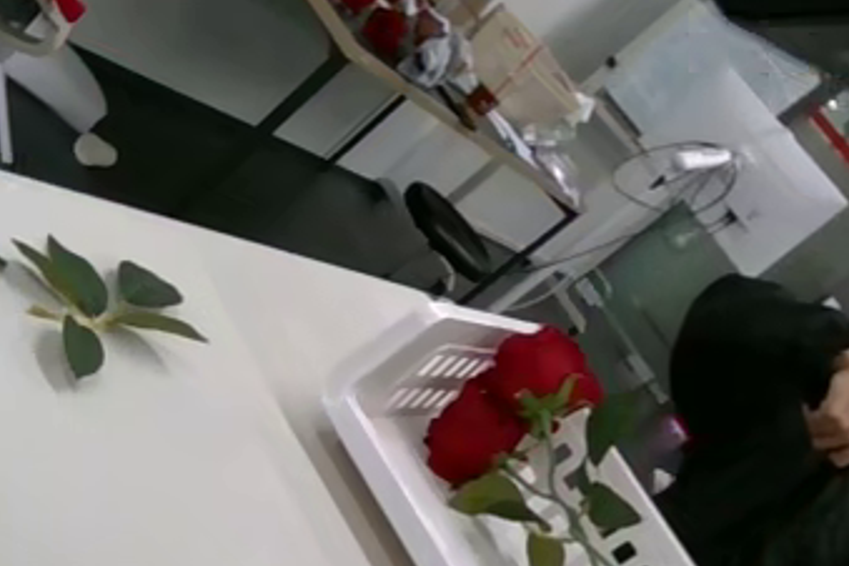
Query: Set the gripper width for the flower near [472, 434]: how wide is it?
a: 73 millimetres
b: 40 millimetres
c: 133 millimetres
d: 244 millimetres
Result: a
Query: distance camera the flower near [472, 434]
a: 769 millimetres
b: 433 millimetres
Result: a
